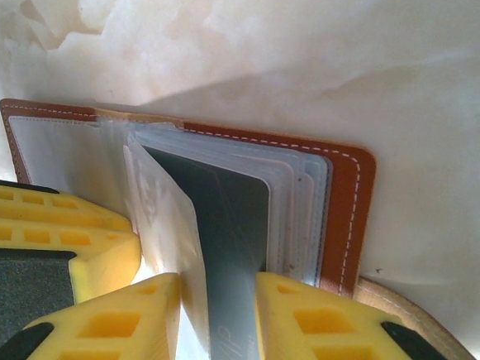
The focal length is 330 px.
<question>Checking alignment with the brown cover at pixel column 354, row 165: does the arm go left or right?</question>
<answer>right</answer>
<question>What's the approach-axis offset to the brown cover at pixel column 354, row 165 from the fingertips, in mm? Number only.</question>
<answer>8</answer>
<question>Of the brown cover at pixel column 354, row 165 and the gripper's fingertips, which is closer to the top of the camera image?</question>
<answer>the brown cover at pixel column 354, row 165</answer>
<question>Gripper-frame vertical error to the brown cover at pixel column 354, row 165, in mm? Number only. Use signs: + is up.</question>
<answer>35</answer>
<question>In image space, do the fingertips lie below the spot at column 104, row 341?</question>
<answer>no</answer>
